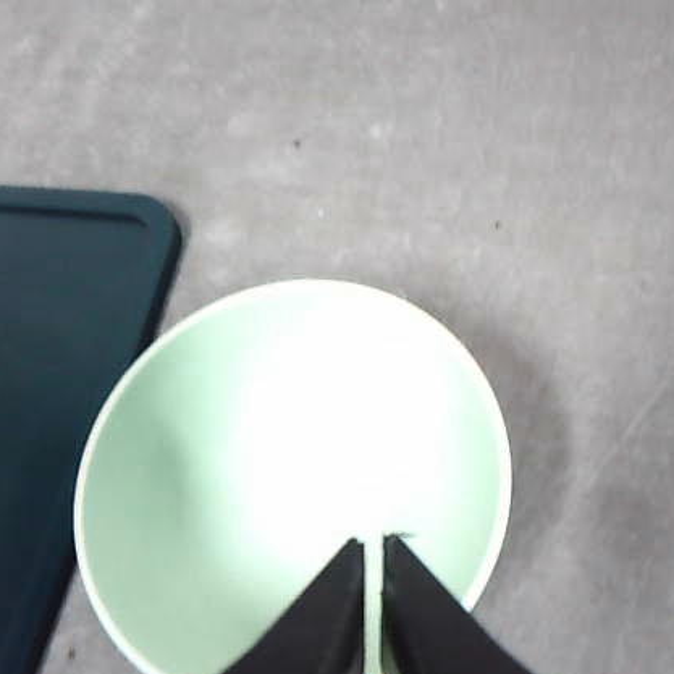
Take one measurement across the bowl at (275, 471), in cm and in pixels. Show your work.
Actual span ≈ 13.7 cm
Opposite edges: (78, 489), (511, 489)
Span in the image = 511 - 78 = 433 px
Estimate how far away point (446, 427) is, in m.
0.25
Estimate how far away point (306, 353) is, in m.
0.28
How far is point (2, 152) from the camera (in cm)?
37.8
